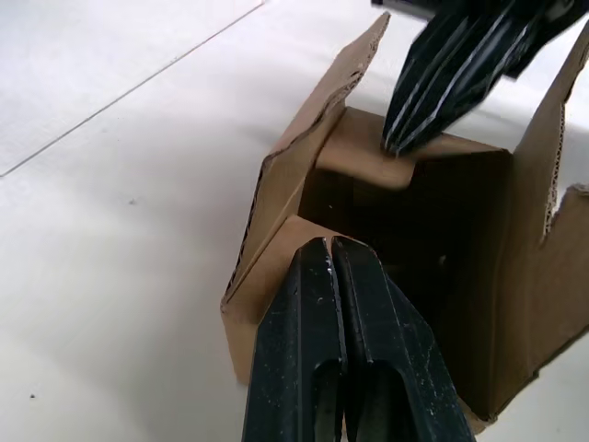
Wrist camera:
Input: Say the depth of pixel (363, 266).
Output: 7.3 cm
Input: Give me the direct distance from pixel (125, 80) to pixel (363, 266).
Output: 24.0 cm
Input: How much farther away does pixel (170, 260) sit than pixel (348, 336)?
Output: 10.3 cm
Input: depth from camera for pixel (125, 80)
Output: 24.6 cm
Input: I want to know how far pixel (137, 219) is from pixel (268, 280).
Output: 10.9 cm
Input: Is pixel (268, 280) less than 20 cm from the camera?
Output: yes
Input: Say which is nearer to the lens: pixel (258, 262) or pixel (137, 219).
Output: pixel (258, 262)
